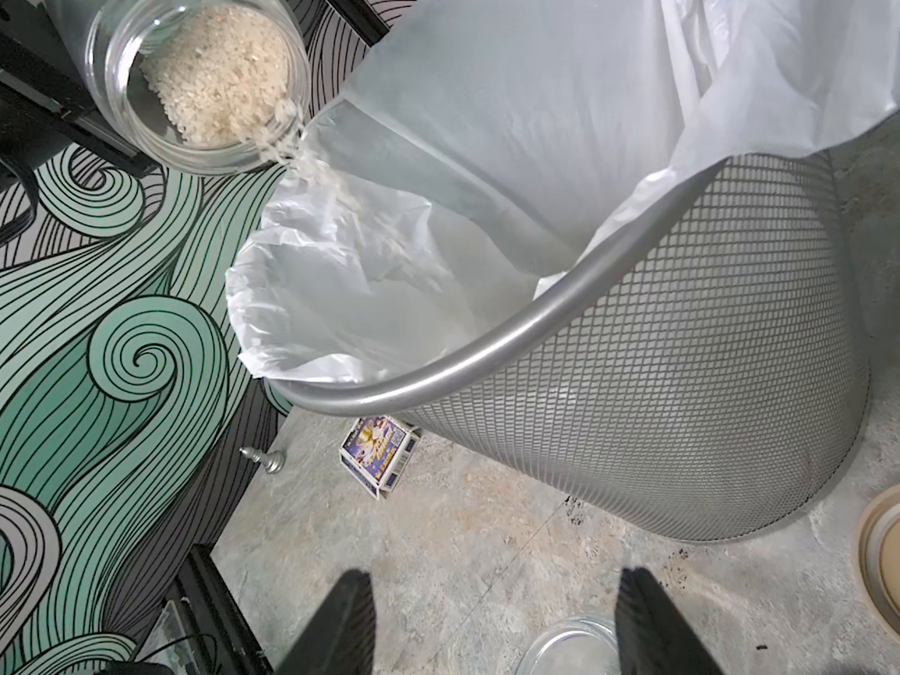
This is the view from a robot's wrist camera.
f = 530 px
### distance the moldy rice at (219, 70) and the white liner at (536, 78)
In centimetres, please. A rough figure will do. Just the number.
19

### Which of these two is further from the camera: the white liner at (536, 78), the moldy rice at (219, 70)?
white liner

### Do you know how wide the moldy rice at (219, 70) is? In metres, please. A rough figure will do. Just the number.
0.06

